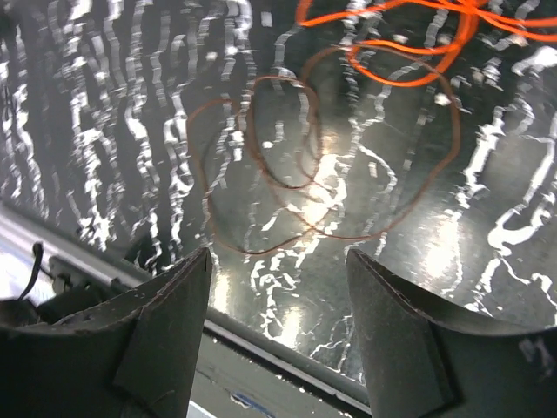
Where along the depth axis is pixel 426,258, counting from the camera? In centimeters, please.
25.6
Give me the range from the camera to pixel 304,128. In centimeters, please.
27.2
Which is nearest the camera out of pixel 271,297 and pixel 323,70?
pixel 323,70
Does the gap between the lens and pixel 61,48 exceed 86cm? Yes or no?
no
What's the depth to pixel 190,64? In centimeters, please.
30.4
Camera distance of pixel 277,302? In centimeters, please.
33.7
